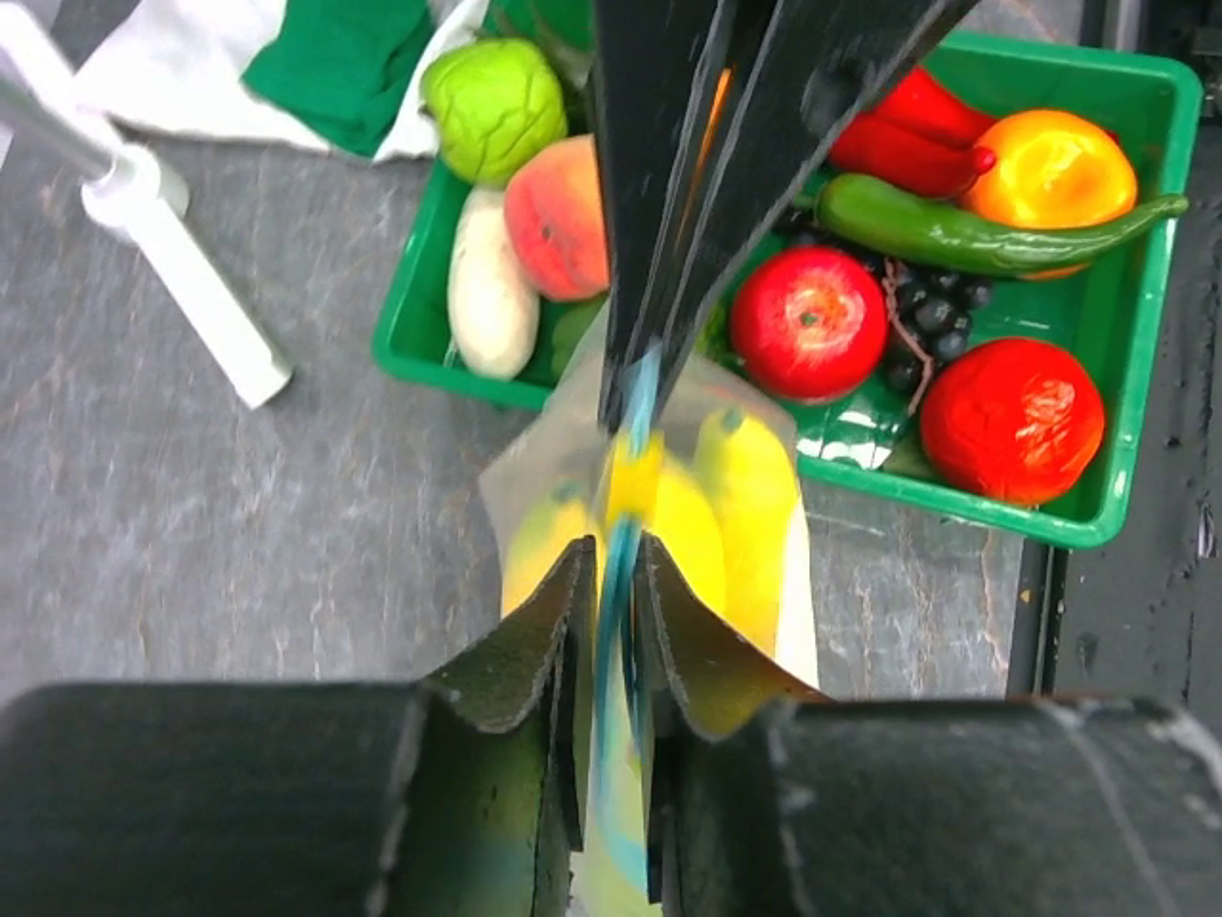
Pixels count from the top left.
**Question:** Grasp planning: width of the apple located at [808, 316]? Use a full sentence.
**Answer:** Width-wise, the apple located at [808, 316] comes in at 75 mm.

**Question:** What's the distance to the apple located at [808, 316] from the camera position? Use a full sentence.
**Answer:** Looking through the camera, the apple located at [808, 316] is about 352 mm away.

